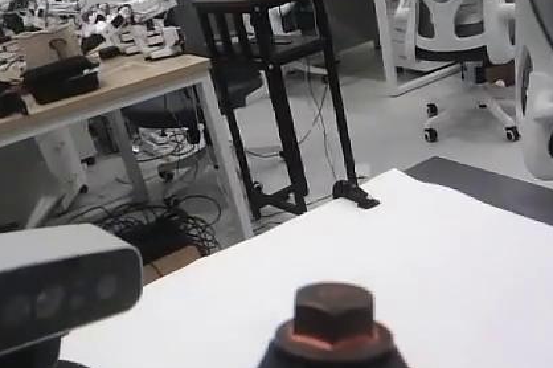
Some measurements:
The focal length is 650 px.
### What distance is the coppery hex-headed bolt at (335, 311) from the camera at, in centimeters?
10.6 centimeters, roughly.

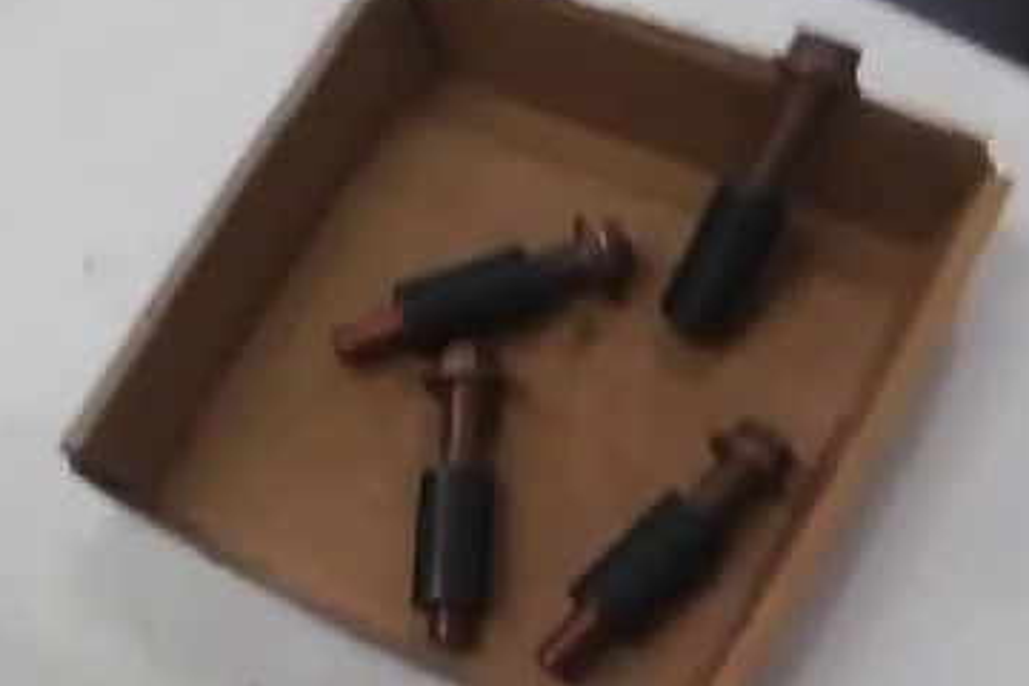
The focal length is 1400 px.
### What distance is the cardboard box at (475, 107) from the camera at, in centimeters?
37.3 centimeters, roughly.

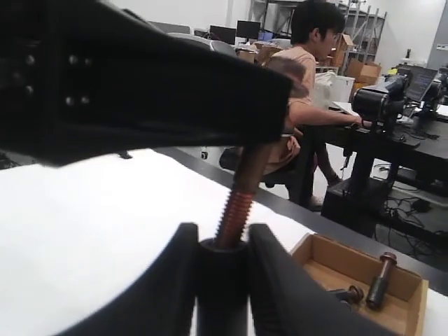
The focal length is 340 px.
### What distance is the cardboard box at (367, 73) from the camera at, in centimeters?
527.1 centimeters, roughly.

